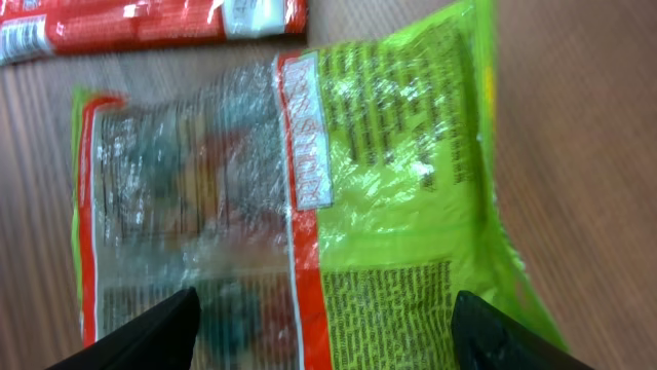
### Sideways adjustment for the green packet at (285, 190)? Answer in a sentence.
That's 13 millimetres left.

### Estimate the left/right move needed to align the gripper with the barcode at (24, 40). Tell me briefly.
Looks like 135 millimetres left.

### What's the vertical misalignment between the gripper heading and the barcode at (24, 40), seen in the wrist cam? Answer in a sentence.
Jog 68 millimetres up.

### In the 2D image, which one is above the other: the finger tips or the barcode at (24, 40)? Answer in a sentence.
In the 2D image, the barcode at (24, 40) is above the finger tips.

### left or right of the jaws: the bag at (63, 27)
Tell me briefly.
Looks like left.

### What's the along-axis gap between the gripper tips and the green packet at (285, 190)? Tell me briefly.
Something like 24 millimetres.

